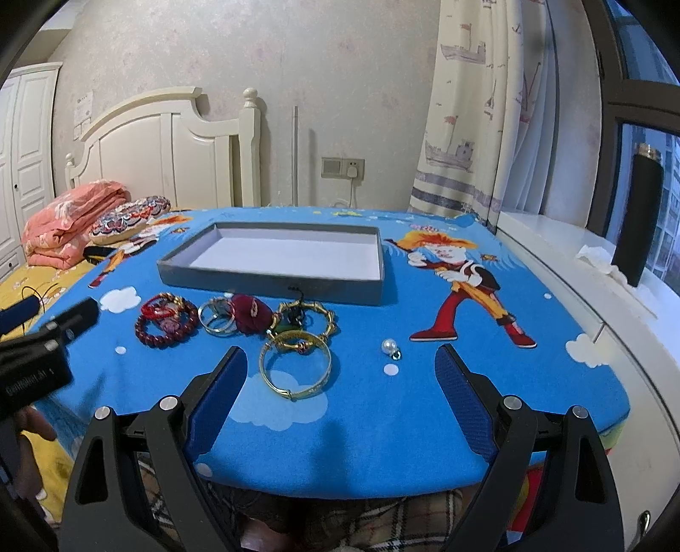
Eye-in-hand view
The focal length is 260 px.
Between the surface at (x=195, y=111) and the tray at (x=272, y=280), the one more in the foreground is the tray at (x=272, y=280).
The camera depth at the surface at (x=472, y=424) is seven centimetres.
Seen from the camera, the surface at (x=404, y=114) lies further off than the surface at (x=165, y=346) by about sixty-seven centimetres.
Comparing the surface at (x=266, y=175) with the surface at (x=519, y=142), the object at greater depth is the surface at (x=266, y=175).
The distance from the surface at (x=404, y=114) to the tray at (x=272, y=280) is ninety-six centimetres.
The camera is separated from the surface at (x=440, y=280) by thirty-four centimetres.
The straight-line distance between the surface at (x=440, y=280) and the surface at (x=472, y=424) is twenty-nine centimetres.
